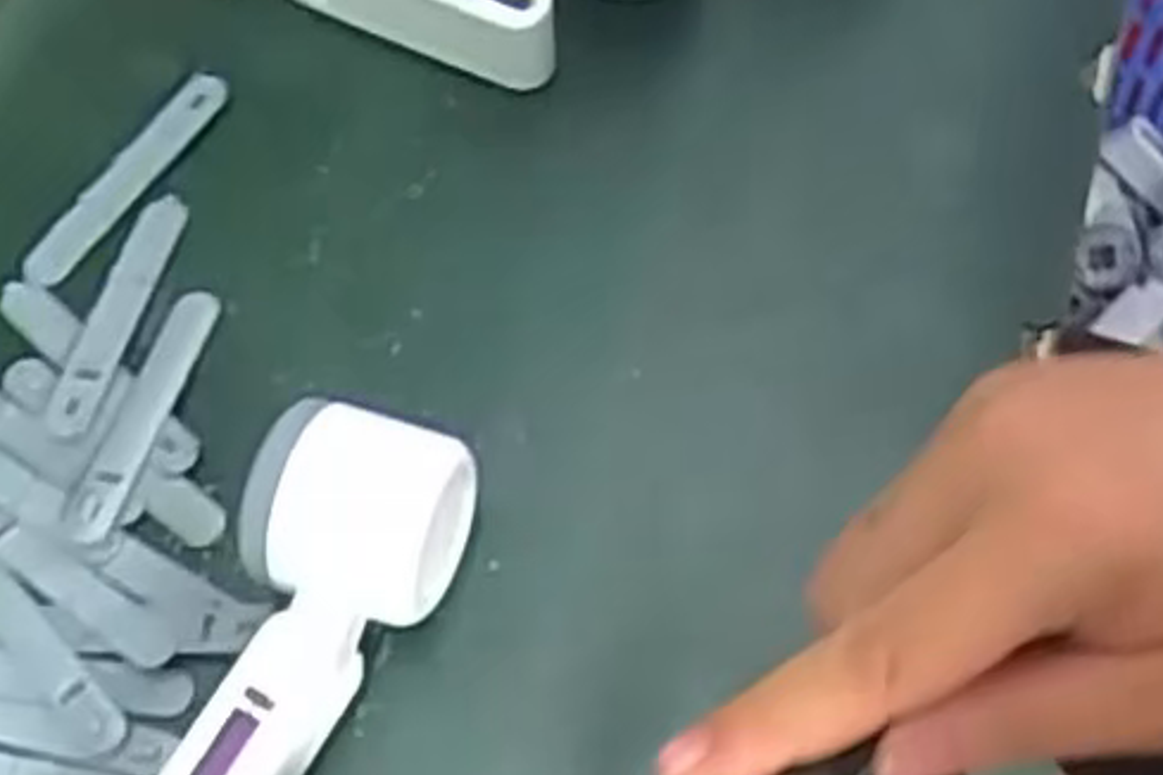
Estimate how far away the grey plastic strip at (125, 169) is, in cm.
52.5
